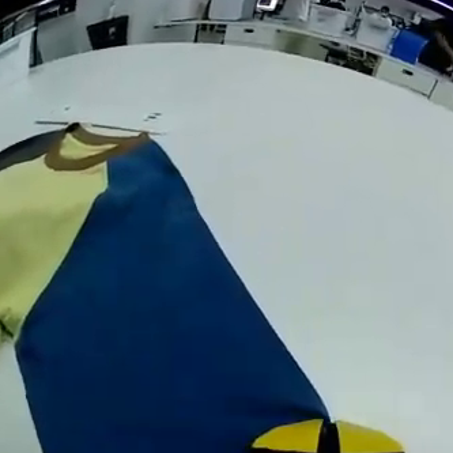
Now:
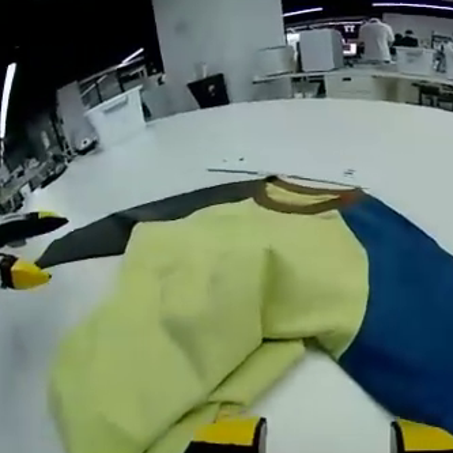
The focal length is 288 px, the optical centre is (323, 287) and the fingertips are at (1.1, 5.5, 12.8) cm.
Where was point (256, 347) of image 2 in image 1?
out of view
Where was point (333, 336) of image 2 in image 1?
[8, 320]
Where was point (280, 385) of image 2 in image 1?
out of view
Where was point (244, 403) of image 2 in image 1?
out of view
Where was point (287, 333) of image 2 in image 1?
out of view
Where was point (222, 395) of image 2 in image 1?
out of view
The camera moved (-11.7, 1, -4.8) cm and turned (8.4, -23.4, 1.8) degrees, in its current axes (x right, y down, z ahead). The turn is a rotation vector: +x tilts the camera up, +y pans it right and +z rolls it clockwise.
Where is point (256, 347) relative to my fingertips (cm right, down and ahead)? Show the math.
In image 1: out of view, so can't triangulate
Estimated depth ≈ 18.1 cm
Right of the camera ≈ -4.4 cm
Down from the camera ≈ 3.9 cm
Offset = (right, down, depth) - fingertips = (-4.4, 3.9, 18.1) - (1.1, 5.5, 12.8) = (-5.5, -1.6, 5.3) cm
Between the fingers? no
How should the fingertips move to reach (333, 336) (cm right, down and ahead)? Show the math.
In image 1: (8, 320)
Lens distortion: too large to triangulate
Estimated depth ≈ 18.5 cm
Right of the camera = (x - centre x) * depth / focal length = (333 - 323) * 18.5 / 288 = 0.6 cm
Down from the camera = (y - centre y) * depth / focal length = (336 - 287) * 18.5 / 288 = 3.1 cm
Offset = (right, down, depth) - fingertips = (0.6, 3.1, 18.5) - (1.1, 5.5, 12.8) = (-0.5, -2.4, 5.7) cm
Between the fingers? no
